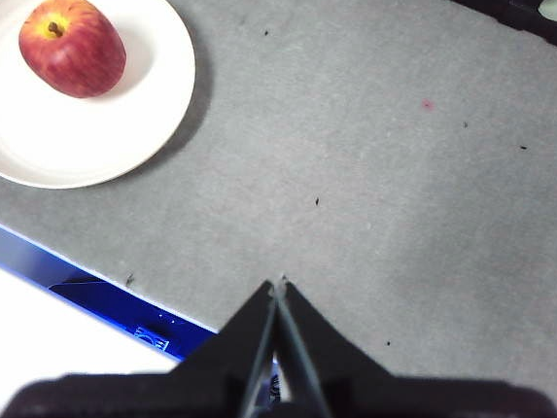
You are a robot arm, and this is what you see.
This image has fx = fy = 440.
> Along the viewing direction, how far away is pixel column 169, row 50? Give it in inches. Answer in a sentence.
The range from the camera to pixel column 169, row 50 is 15.5 inches.
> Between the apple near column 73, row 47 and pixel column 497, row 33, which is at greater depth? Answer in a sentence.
Checking the apple near column 73, row 47 against pixel column 497, row 33, the farther from the camera turns out to be pixel column 497, row 33.
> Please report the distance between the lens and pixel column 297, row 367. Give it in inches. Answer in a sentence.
Looking through the camera, pixel column 297, row 367 is about 3.6 inches away.
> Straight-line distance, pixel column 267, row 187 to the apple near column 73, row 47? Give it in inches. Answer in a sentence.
Going straight from pixel column 267, row 187 to the apple near column 73, row 47 covers 7.0 inches.
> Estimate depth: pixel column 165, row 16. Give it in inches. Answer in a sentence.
The distance between the lens and pixel column 165, row 16 is 15.4 inches.
